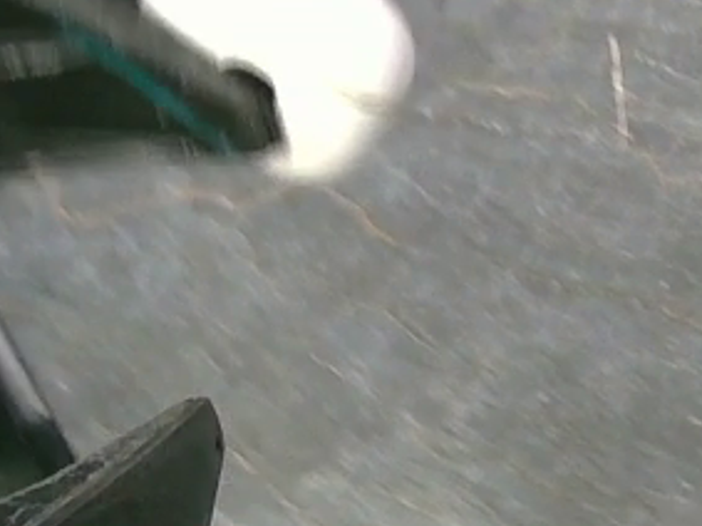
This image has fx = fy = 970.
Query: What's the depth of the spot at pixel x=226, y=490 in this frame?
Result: about 44.5 cm
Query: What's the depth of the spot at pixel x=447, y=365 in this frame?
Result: about 42.6 cm
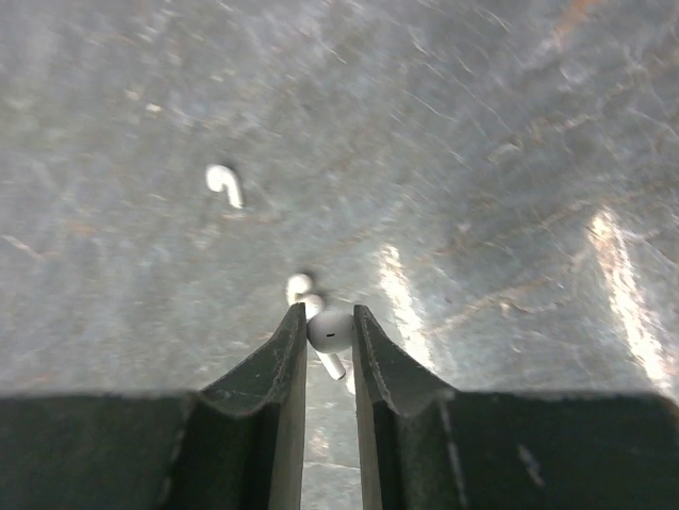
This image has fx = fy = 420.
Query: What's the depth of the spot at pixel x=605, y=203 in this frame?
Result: about 18.8 cm
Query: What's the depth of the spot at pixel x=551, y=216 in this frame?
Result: about 19.9 cm
